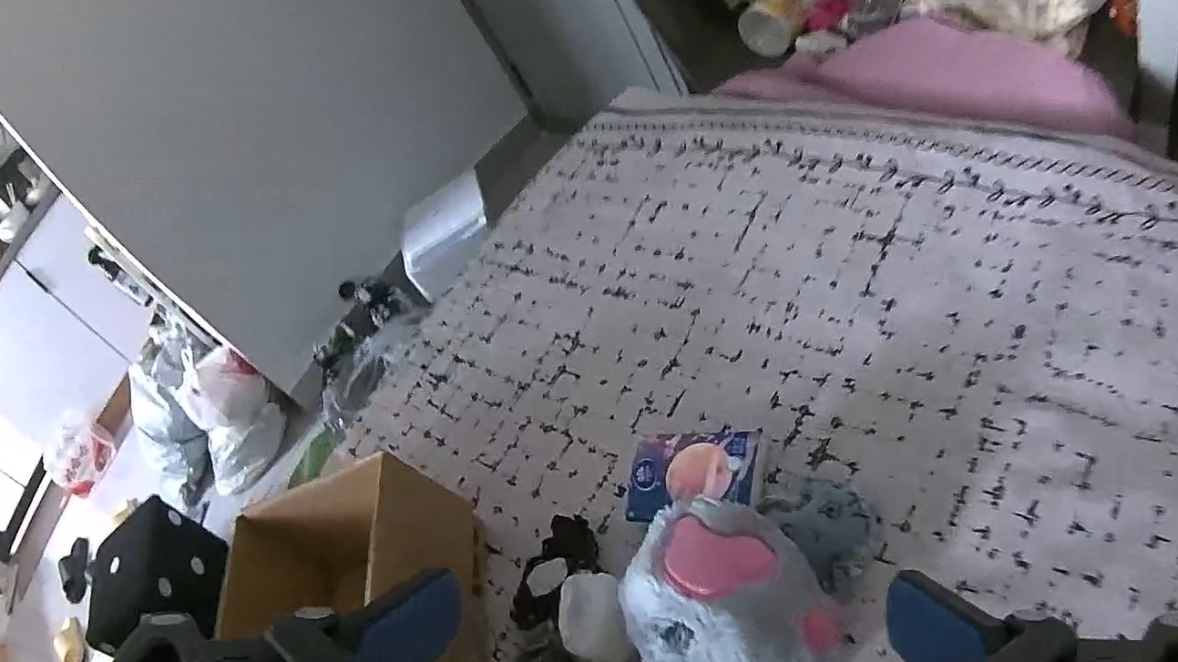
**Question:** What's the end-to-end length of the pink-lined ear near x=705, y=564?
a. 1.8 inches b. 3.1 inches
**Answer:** a

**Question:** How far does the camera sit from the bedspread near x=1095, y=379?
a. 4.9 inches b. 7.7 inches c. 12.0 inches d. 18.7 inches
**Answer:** c

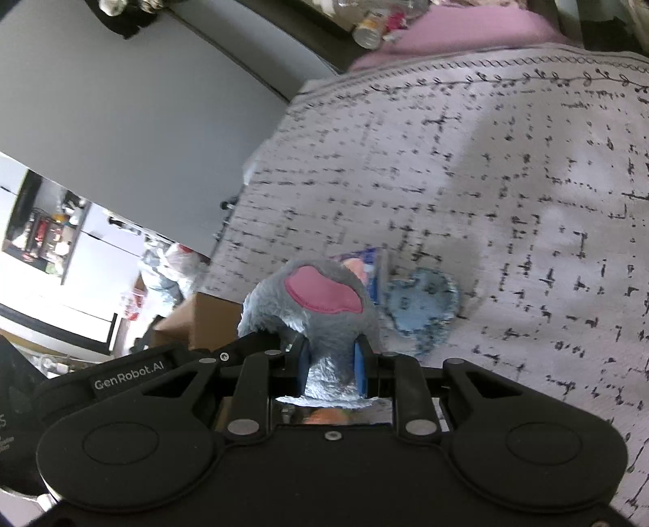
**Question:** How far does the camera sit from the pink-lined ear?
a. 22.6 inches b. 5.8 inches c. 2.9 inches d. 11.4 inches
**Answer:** b

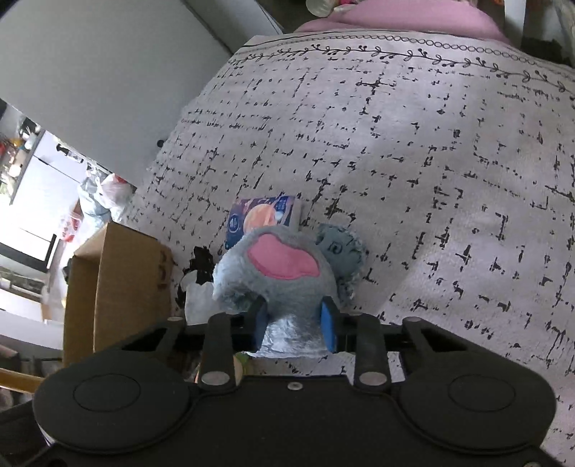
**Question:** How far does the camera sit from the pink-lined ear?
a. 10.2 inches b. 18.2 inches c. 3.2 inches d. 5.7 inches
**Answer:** d

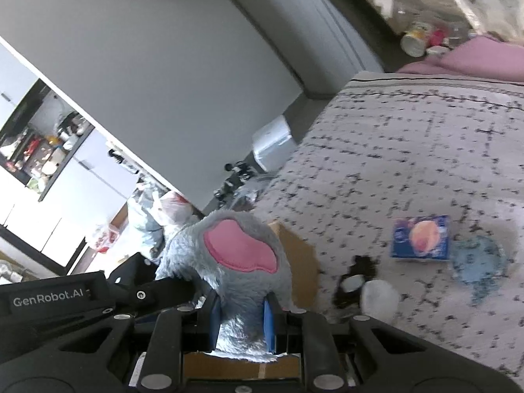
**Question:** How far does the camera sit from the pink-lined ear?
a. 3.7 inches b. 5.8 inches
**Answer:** b

